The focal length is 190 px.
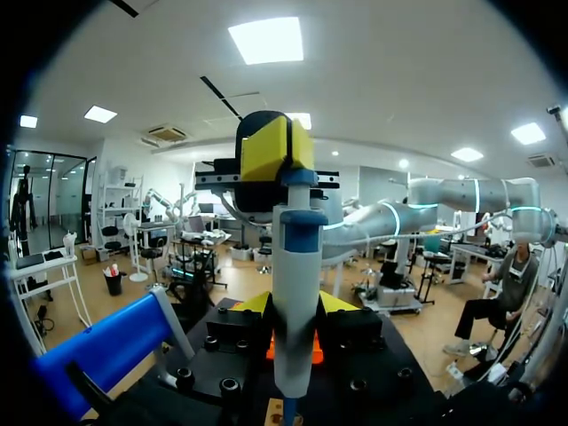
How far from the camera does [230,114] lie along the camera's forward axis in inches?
101.37

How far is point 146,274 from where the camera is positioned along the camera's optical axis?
220.4 cm

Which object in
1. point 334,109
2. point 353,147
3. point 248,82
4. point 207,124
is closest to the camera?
point 248,82

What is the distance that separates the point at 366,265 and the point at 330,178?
13.743 ft

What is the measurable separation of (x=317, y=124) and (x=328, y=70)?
58.89 inches

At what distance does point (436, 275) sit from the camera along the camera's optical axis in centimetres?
289.7

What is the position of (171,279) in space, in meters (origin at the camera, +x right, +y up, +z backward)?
(-1.816, -0.854, -2.315)

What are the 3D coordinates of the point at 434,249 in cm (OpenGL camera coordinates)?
(188.9, -36.8, -198.1)

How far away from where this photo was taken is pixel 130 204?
323.6 centimetres

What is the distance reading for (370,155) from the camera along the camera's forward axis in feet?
13.12

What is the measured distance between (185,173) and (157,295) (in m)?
6.58

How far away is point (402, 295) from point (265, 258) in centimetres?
254.9

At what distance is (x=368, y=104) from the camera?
203.3 cm

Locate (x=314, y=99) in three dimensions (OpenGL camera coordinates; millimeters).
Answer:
(294, 1657, -2152)

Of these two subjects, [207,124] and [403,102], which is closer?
[403,102]

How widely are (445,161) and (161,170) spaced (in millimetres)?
7560

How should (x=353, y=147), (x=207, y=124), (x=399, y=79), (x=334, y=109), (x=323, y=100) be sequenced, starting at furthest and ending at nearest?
(x=353, y=147) > (x=207, y=124) > (x=334, y=109) > (x=323, y=100) > (x=399, y=79)

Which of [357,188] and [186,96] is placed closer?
[186,96]

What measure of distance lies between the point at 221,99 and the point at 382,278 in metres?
3.16

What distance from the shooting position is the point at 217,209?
18.065 feet

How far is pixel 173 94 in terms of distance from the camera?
5.617 ft

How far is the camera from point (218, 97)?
2.01 metres

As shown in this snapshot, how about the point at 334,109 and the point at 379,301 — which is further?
the point at 334,109
